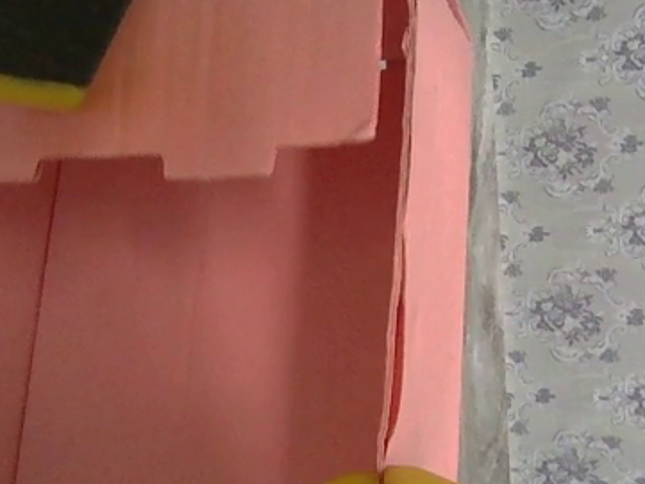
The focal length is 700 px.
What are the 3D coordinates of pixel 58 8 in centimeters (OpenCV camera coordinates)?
(-2.7, -2.4, 7.4)

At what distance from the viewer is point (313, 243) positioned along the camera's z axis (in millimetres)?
136

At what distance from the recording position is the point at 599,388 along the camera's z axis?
471 millimetres

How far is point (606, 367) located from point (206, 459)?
398mm

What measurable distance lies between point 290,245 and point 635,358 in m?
0.395

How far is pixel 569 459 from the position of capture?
0.484 metres

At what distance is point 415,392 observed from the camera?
0.107 meters

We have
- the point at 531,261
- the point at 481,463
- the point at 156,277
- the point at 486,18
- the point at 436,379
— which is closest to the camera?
the point at 436,379

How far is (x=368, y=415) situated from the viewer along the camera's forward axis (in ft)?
0.415

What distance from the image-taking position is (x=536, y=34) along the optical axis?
0.478m

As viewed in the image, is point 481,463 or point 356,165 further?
point 481,463

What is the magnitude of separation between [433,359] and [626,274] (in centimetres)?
39.0

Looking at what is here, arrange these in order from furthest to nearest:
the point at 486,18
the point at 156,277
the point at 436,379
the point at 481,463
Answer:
the point at 486,18, the point at 481,463, the point at 156,277, the point at 436,379

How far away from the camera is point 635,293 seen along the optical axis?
45.5cm

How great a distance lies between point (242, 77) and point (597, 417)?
17.91 inches

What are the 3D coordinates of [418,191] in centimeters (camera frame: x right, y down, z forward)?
(1.5, -0.8, 10.8)

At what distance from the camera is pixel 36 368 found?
15.4 cm

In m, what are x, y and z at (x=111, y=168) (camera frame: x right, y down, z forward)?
(-0.044, -0.015, 0.149)

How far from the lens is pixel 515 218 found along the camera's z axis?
49.3cm

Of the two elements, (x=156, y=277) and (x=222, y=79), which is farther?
(x=156, y=277)

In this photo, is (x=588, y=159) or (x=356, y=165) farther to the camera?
(x=588, y=159)
